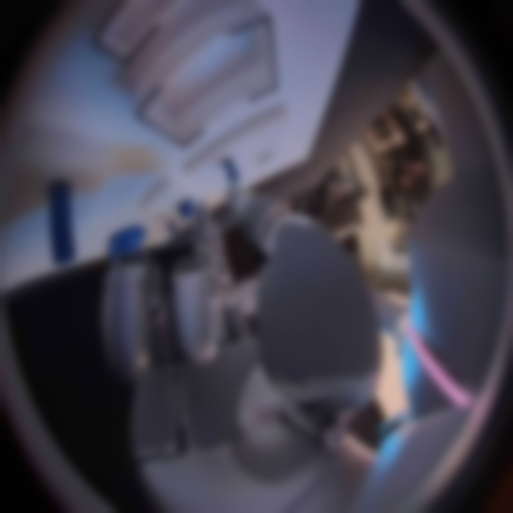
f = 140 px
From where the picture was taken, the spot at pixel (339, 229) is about 140 cm away.
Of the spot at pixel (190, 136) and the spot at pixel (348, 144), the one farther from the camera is the spot at pixel (348, 144).
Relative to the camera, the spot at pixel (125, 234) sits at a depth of 16 cm.
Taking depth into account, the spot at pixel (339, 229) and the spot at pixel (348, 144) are 137 cm apart.
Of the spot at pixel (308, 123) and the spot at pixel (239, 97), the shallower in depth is the spot at pixel (239, 97).
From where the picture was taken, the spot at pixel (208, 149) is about 11 cm away.
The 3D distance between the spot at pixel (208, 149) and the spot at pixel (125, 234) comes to 15 cm.
